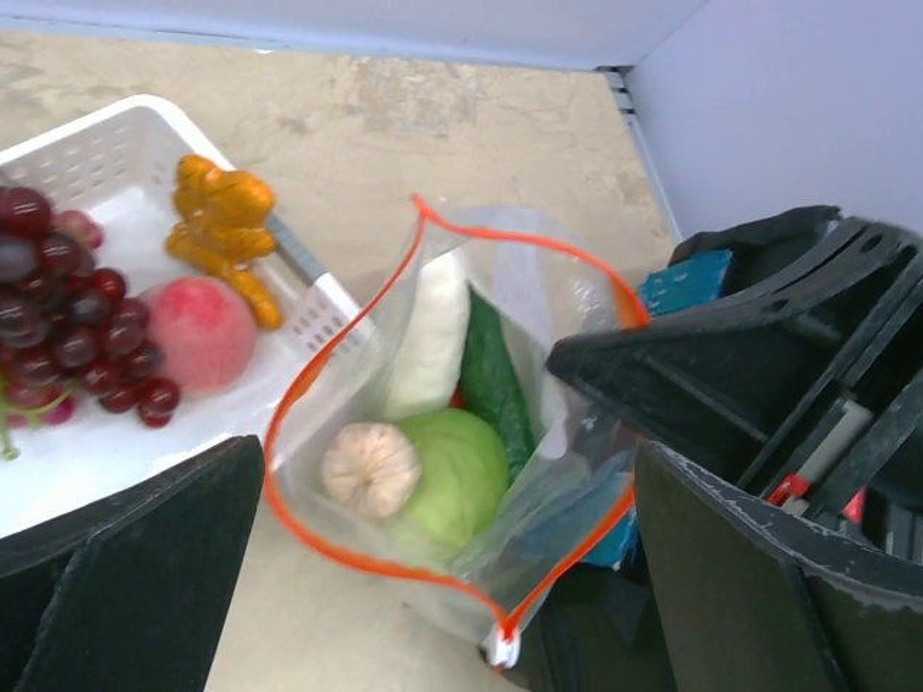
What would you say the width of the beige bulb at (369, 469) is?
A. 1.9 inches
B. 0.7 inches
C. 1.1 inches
A. 1.9 inches
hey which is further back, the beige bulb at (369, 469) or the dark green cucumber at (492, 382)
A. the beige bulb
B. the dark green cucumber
B. the dark green cucumber
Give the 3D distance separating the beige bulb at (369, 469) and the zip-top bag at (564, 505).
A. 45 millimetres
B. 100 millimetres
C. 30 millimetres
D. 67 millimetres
B. 100 millimetres
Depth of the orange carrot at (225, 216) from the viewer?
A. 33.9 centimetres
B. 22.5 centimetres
A. 33.9 centimetres
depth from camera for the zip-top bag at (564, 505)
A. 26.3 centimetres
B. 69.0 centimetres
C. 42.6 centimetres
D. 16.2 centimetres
A. 26.3 centimetres
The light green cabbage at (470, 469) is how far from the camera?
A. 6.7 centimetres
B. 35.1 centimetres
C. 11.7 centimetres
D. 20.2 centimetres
B. 35.1 centimetres
